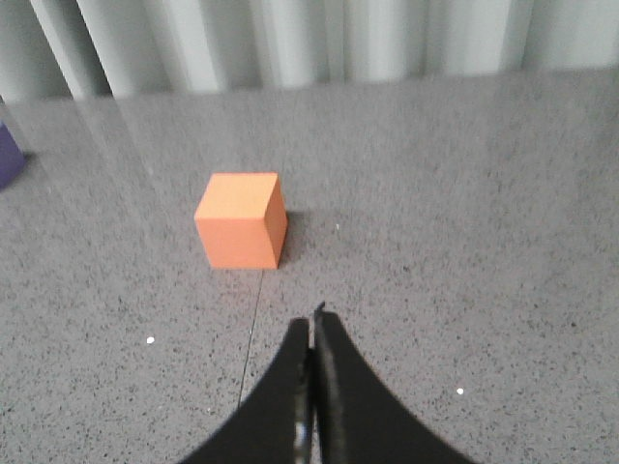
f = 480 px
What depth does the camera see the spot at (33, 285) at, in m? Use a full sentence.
Relative to the camera, the spot at (33, 285) sits at a depth of 0.433 m.
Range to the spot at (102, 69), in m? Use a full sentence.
The depth of the spot at (102, 69) is 0.721 m.
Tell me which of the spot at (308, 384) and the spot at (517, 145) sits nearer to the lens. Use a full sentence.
Between the spot at (308, 384) and the spot at (517, 145), the one more in the foreground is the spot at (308, 384).
